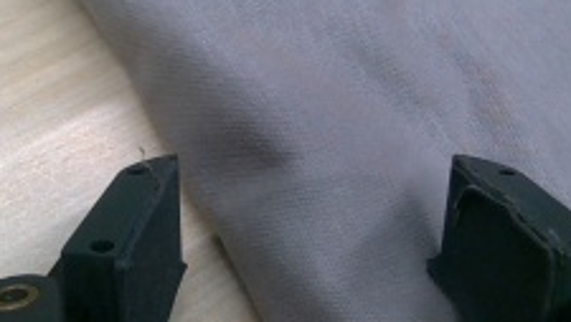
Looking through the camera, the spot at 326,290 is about 3.6in away.
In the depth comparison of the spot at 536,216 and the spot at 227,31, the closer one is the spot at 536,216.
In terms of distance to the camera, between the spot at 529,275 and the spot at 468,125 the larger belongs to the spot at 468,125.
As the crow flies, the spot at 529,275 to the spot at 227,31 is 2.7in.
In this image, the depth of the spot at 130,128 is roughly 4.8in.
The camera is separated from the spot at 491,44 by 5.7in.
